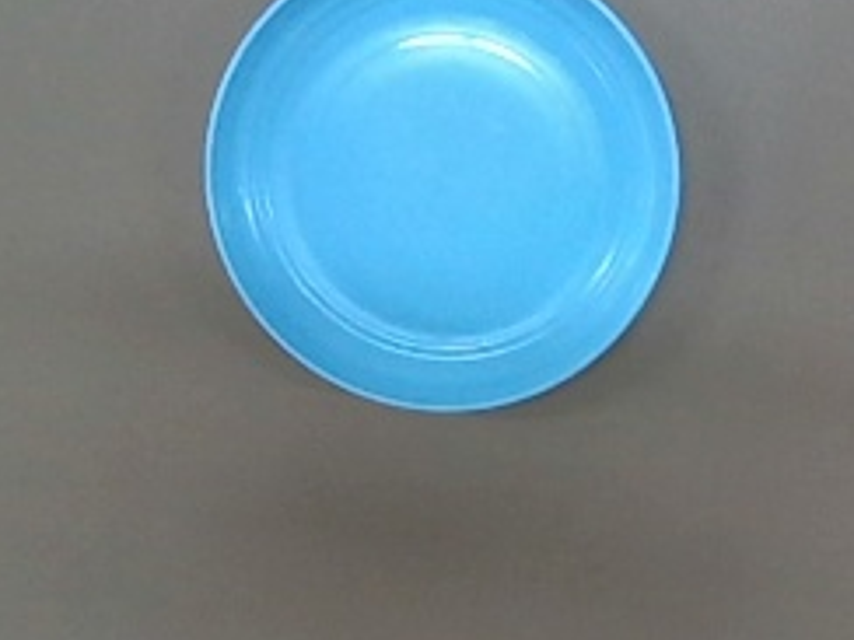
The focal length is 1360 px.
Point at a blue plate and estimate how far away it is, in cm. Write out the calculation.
Location: (442, 152)
Endpoints: (208, 174), (677, 174)
Span in pixels = 677 - 208 = 469 px
Actual span ≈ 19.5 cm
Distance = focal length × actual span / span in pixels = 1360 × 19.5 / 469 = 56.5 cm
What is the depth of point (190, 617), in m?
0.636
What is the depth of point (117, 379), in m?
0.611
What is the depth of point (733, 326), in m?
0.599
